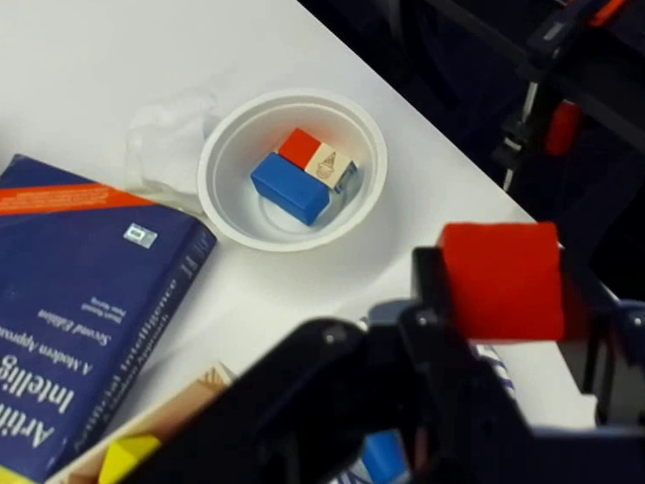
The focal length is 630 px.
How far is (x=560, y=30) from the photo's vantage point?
0.38 m

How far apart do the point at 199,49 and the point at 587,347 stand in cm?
58.7

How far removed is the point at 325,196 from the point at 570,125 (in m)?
0.22

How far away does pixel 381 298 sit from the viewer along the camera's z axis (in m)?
0.52

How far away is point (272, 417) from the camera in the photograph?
0.10 meters

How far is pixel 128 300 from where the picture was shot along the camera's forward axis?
498 mm

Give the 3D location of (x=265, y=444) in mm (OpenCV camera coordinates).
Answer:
(-8, 30, 95)

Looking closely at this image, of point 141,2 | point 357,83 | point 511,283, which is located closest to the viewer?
point 511,283

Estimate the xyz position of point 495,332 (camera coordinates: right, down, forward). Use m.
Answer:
(0.041, 0.022, 0.147)

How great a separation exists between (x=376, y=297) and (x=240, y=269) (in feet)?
0.39

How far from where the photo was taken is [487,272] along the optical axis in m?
0.15

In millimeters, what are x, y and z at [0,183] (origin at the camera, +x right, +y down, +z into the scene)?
(-270, -50, 557)

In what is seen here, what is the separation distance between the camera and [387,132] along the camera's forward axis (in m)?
0.58

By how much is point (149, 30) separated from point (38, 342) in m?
0.34

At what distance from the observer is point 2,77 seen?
665mm

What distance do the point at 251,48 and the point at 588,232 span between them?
37.53 inches

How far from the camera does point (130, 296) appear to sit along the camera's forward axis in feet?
1.64

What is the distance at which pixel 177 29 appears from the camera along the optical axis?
66.1 centimetres

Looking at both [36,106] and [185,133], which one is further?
[36,106]

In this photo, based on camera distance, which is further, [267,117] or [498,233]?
[267,117]

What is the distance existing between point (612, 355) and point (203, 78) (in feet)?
1.87

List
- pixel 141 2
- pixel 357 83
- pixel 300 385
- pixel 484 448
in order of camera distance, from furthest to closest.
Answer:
pixel 141 2 → pixel 357 83 → pixel 300 385 → pixel 484 448

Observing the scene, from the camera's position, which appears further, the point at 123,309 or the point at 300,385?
the point at 123,309
